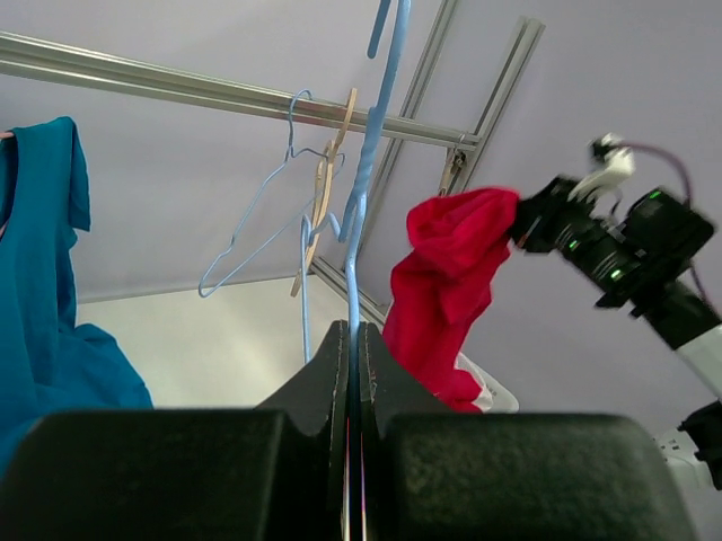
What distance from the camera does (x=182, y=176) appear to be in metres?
0.860

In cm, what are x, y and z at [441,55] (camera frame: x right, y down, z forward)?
(19.1, -52.9, 105.4)

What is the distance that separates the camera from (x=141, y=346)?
0.802m

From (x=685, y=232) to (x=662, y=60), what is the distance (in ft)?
1.509

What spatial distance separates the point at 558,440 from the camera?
3.3 cm

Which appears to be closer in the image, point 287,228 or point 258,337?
point 258,337

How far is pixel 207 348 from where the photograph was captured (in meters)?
0.854

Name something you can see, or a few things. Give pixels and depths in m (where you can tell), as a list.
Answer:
- bare light-blue hanger (363,192)
- red t-shirt (451,272): 0.567 m

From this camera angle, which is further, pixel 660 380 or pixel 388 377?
pixel 660 380

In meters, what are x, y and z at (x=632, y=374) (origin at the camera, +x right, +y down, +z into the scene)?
(0.494, 0.184, 0.797)

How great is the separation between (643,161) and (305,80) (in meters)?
0.653

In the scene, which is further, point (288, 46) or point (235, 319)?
point (235, 319)

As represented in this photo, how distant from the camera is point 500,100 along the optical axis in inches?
33.37

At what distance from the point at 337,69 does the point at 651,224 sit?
734mm

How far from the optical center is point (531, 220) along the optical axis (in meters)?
0.538

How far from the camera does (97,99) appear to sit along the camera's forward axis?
2.282ft

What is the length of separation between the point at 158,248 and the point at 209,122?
285 millimetres

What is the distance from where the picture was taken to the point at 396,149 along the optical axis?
3.851 ft
